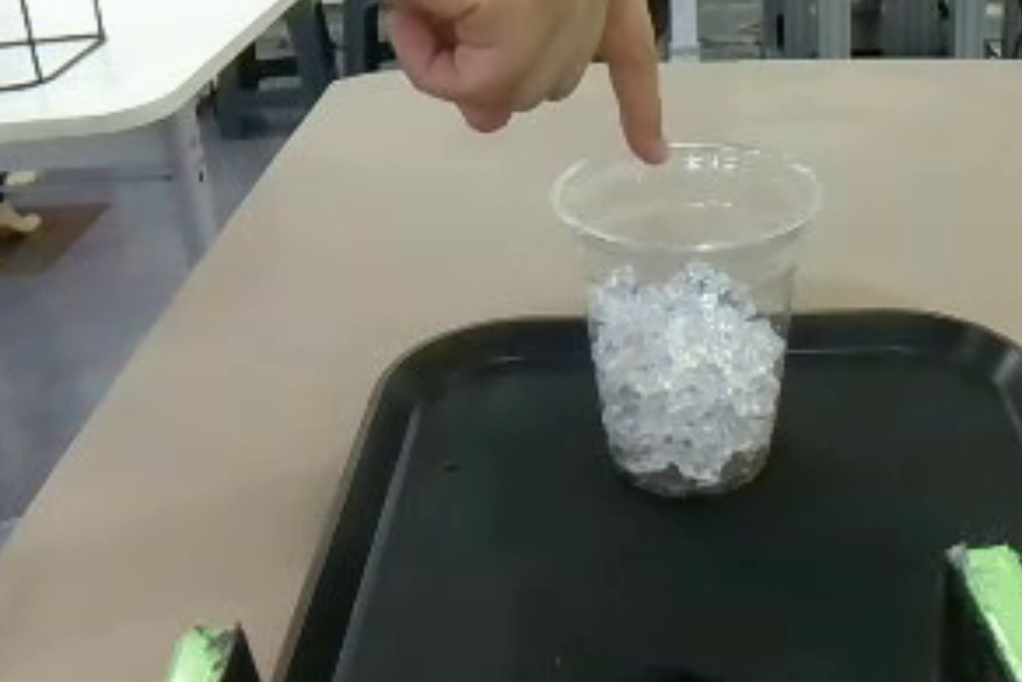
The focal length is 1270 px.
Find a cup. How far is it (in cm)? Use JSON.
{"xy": [677, 313], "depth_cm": 39.9}
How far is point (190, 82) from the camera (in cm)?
91.5
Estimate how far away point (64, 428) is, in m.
2.124
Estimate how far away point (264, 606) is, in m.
0.401
